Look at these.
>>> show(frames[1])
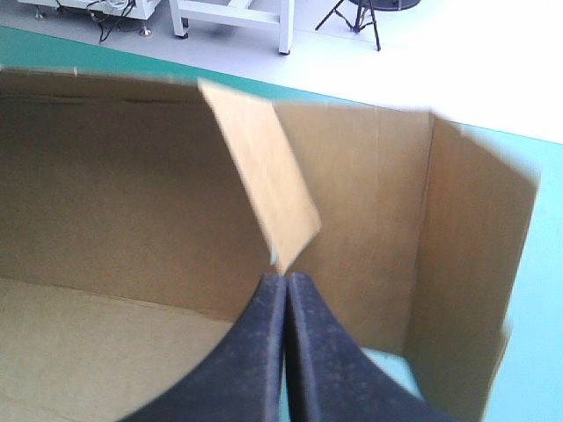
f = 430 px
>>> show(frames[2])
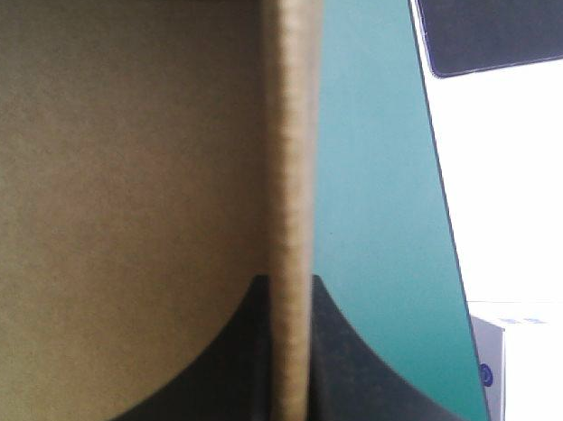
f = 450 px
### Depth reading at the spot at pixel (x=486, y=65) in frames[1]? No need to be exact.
6 feet

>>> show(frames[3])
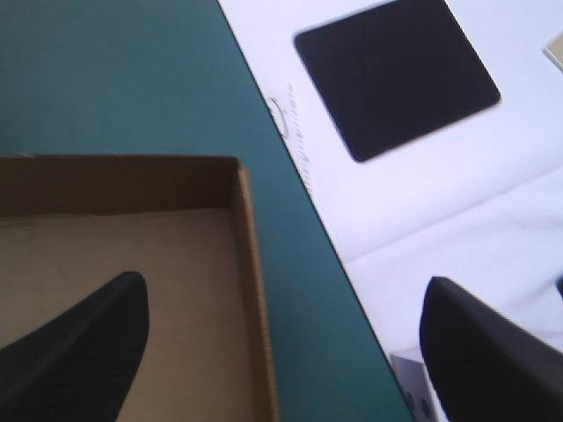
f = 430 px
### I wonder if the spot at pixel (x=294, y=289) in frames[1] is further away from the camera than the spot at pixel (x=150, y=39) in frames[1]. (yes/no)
no

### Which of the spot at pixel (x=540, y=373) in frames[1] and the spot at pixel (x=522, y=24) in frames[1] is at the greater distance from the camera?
the spot at pixel (x=522, y=24) in frames[1]

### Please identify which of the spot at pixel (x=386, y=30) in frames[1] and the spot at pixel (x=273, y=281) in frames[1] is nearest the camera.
the spot at pixel (x=273, y=281) in frames[1]

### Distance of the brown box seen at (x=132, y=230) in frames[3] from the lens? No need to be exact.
1 foot

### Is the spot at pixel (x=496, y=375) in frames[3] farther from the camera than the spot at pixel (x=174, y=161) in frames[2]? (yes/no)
no

